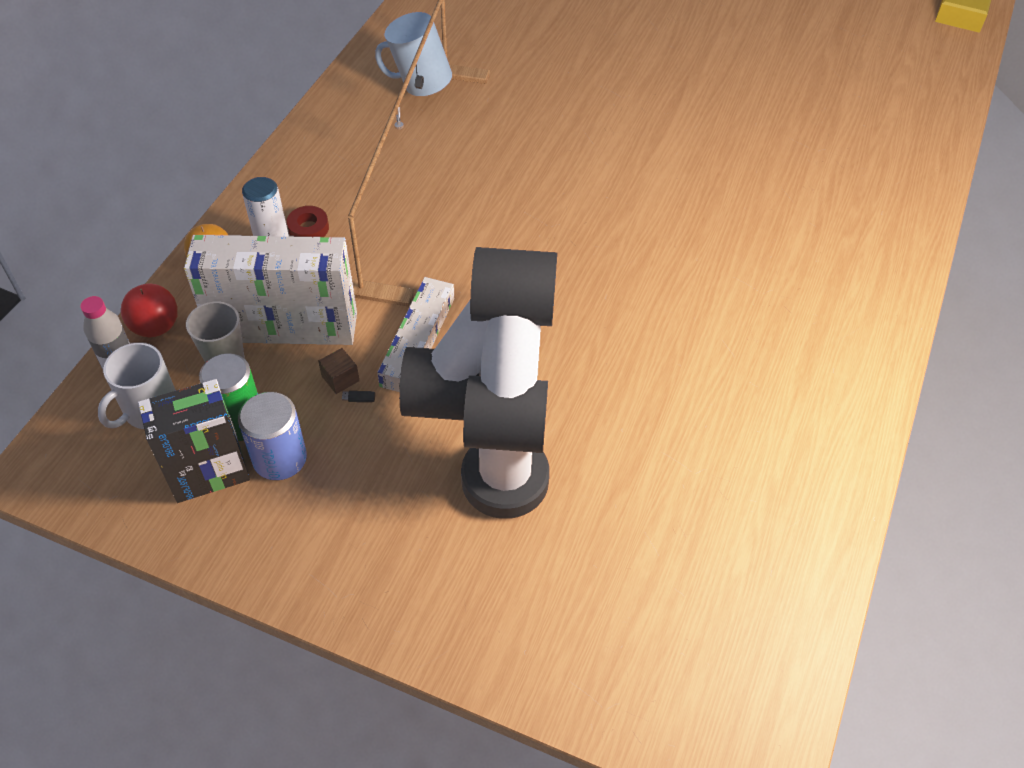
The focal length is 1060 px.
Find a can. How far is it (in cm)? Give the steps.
Position in the image: (272, 435)
Edge pixels: (260, 393), (283, 478)
Size in pixels = sqrt((283 - 260)**2 + (478 - 393)**2) = 88 px
Real size ~ 12.2 cm
Distance from the camera = focal length * real size / size in pixels = 1060 * 12.2 / 88 = 147.0 cm
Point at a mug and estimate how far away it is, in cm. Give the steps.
Position in the image: (133, 372)
Edge pixels: (136, 427), (138, 343)
Size in pixels = sqrt((138 - 136)**2 + (427 - 343)**2) = 84 px
Real size ~ 11.7 cm
Distance from the camera = focal length * real size / size in pixels = 1060 * 11.7 / 84 = 147.6 cm
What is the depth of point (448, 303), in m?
1.611
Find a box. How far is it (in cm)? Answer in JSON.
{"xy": [417, 328], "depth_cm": 155.8}
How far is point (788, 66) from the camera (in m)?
1.989
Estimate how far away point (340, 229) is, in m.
1.724
